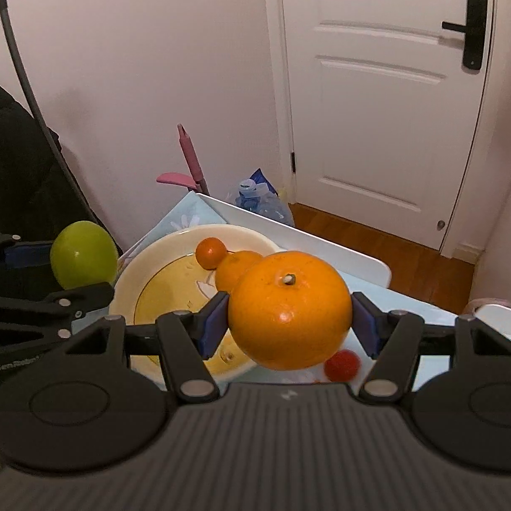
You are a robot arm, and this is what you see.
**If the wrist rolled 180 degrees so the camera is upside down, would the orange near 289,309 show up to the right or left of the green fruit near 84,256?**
Left

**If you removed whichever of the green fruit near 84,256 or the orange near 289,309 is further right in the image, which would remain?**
The green fruit

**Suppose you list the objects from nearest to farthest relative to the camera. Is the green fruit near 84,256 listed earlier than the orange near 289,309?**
No

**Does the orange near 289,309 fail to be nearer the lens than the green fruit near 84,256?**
No

